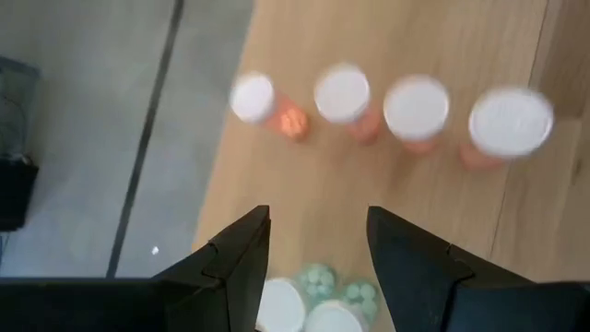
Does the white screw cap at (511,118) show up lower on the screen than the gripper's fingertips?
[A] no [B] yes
A

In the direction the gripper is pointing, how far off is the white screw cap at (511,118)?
1.6 cm.

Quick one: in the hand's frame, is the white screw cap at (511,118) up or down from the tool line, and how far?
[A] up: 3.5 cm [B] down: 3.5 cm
A

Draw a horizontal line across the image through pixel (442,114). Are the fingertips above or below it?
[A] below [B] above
A

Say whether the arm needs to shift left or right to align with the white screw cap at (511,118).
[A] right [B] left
A

